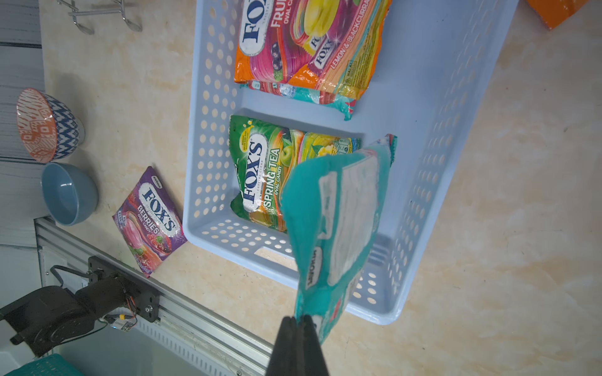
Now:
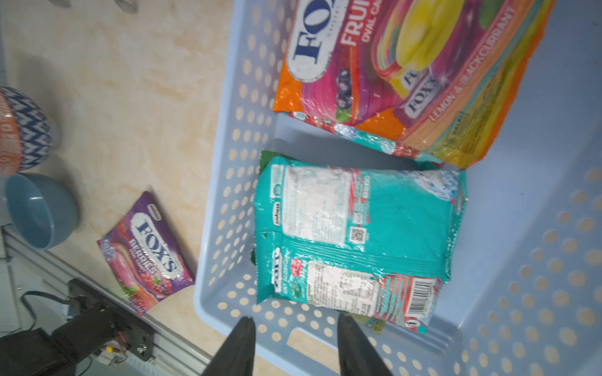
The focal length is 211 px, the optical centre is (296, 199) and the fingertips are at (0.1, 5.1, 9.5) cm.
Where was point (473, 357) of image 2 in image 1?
[398, 257]
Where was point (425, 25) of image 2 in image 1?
[319, 7]
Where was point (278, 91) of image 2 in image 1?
[236, 66]
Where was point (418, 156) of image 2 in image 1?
[334, 100]
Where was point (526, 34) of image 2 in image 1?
[383, 5]
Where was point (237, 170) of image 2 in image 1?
[209, 137]
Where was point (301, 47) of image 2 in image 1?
[247, 33]
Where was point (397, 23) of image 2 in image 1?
[303, 8]
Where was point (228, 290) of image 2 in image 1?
[212, 226]
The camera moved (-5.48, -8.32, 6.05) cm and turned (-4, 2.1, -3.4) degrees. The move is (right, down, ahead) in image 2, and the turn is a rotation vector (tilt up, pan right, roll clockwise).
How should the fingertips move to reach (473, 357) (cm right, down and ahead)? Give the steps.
Match in image 1: (398, 257)
Lens distortion: small
Corrected for the turn = (398, 257) rotated by (4, -2.1, 3.4) degrees = (384, 246)
Parallax in y = 246 - 357 = -111 px
Pixels from centre = 246 - 199 = 47 px
Depth = (focal length * move down - pixels from centre * move ahead) / parallax = (211 * (-8.32) - 47 * 6.05) / (-111) = (-1755.52 - 284.35) / (-111) = -2039.87 / (-111) = 18.4 cm
Right of the camera ~ 15.5 cm
Down from the camera ~ 12.9 cm
From the fingertips = (right, down, depth) - fingertips = (15.5, 12.9, 18.4) - (0.1, 5.1, 9.5) = (15.4, 7.8, 8.9) cm
Between the fingers? no
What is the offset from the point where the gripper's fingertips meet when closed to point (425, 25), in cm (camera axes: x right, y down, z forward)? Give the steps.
Match in image 1: (319, 7)
Lens distortion: small
Corrected for the turn = (319, 7) rotated by (4, -2.1, 3.4) degrees = (325, -19)
Parallax in x = 325 - 425 = -100 px
Pixels from centre = 325 - 296 = 29 px
Depth = (focal length * move right - pixels from centre * move ahead) / parallax = (211 * (-5.48) - 29 * 6.05) / (-100) = (-1156.28 - 175.45) / (-100) = -1331.73 / (-100) = 13.3 cm
Right of the camera ~ 8.1 cm
Down from the camera ~ -10.2 cm
From the fingertips = (right, down, depth) - fingertips = (8.1, -10.2, 13.3) - (0.1, 5.1, 9.5) = (8.0, -15.3, 3.8) cm
Between the fingers? no
